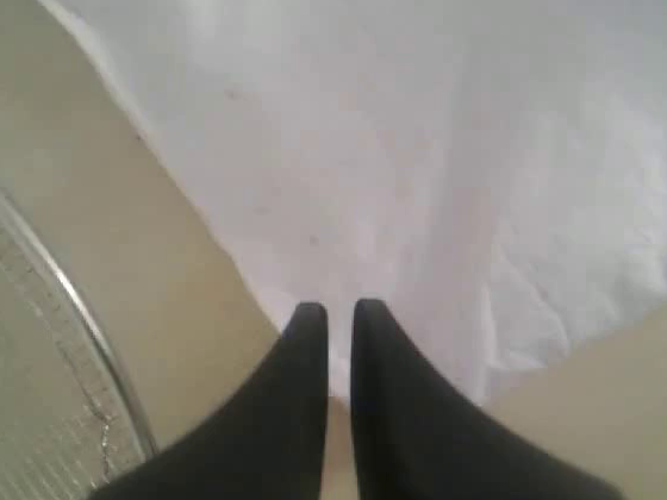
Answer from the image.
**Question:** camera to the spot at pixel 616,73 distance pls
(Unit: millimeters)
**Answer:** 229

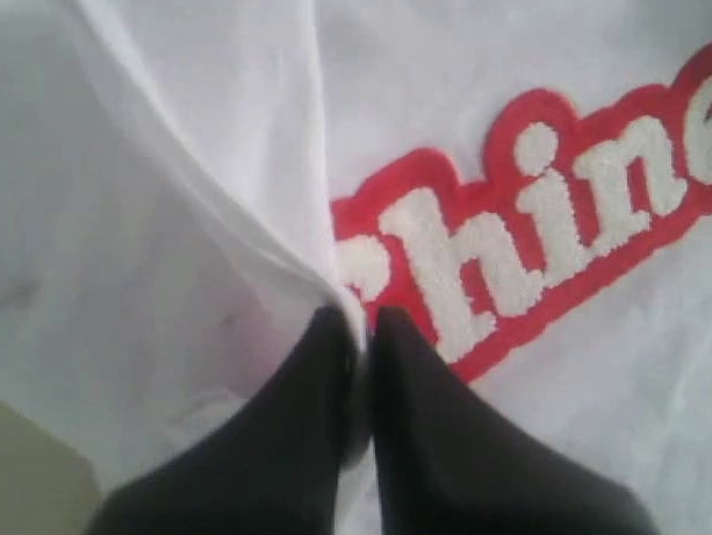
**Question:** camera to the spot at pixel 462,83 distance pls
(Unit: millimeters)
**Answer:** 180

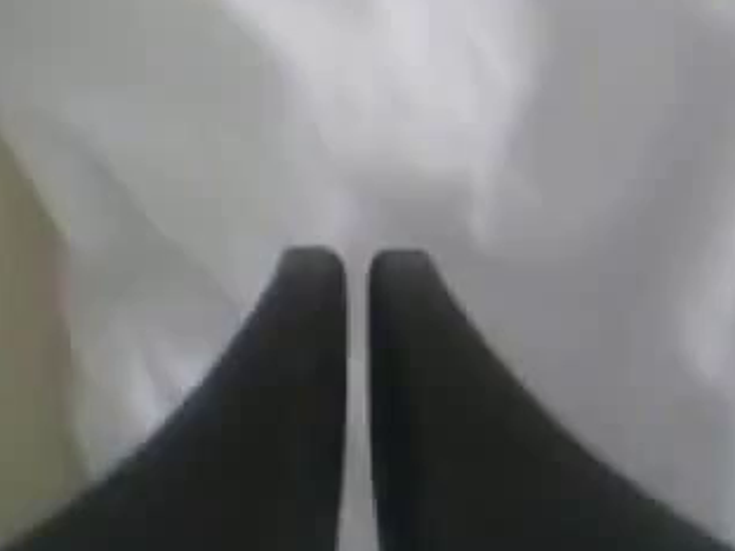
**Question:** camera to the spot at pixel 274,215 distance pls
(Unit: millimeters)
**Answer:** 249

